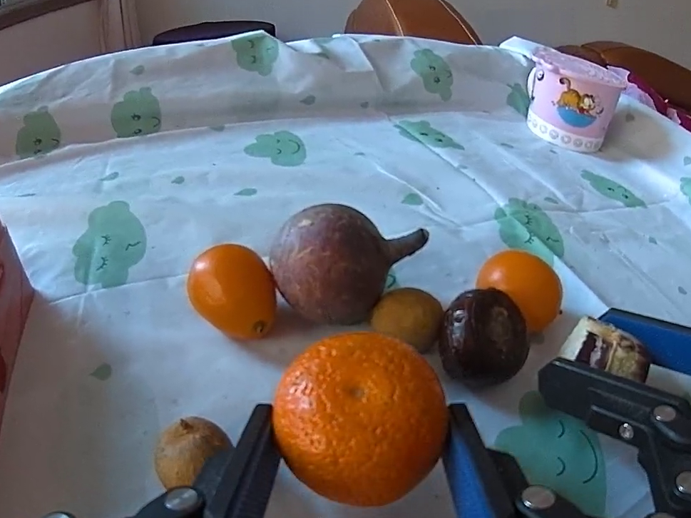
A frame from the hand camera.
(1) How wide do my fingers need to spread to hold the big orange at (358, 404) in centimetres?
Solution: About 4.3 centimeters.
(2) What is the distance between the pink cartoon cup at (572, 91) and the big orange at (358, 404), measured point to point in centimetres?
Solution: About 38.3 centimeters.
(3) Tell me: the big orange at (358, 404) or the pink cartoon cup at (572, 91), which is nearer the camera?
Solution: The big orange.
